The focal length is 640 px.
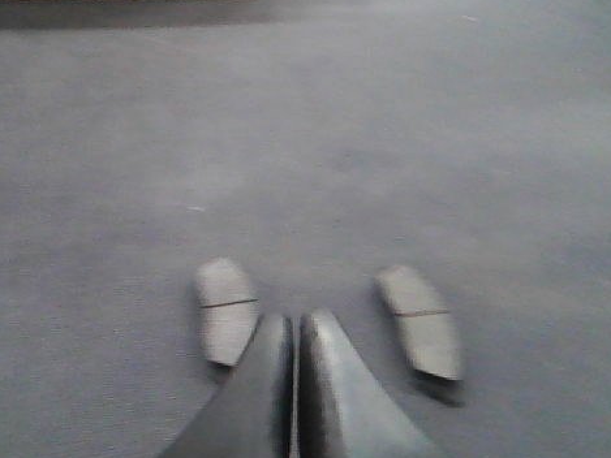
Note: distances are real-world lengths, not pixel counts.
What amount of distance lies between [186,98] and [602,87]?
1.561 ft

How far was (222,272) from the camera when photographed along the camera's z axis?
450 mm

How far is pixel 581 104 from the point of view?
0.706m

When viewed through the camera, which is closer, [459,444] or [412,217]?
[459,444]

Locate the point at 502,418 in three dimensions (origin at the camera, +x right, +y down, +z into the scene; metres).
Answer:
(0.112, 0.108, 0.377)

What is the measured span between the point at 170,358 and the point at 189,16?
63.5cm

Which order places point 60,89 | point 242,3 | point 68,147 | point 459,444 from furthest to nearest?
point 242,3 > point 60,89 > point 68,147 > point 459,444

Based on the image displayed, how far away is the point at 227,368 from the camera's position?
0.394 m

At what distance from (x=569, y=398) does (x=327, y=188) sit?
10.13 inches

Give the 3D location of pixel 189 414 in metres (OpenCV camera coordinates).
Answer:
(-0.067, 0.106, 0.374)

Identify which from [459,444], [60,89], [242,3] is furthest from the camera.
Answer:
[242,3]

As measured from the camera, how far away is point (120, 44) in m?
0.812

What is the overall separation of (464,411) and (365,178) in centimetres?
24.8

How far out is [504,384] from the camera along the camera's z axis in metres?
0.397

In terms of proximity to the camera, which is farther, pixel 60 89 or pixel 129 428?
pixel 60 89

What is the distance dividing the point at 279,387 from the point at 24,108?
0.656 m

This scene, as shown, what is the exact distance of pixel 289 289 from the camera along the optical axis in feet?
1.495

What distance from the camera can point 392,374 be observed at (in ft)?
1.312

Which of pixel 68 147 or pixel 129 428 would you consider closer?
pixel 129 428

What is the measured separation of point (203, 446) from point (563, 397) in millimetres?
358

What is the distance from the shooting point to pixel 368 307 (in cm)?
44.4

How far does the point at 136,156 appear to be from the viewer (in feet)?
1.953

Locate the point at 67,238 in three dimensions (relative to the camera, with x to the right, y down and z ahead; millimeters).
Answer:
(-184, 7, 495)
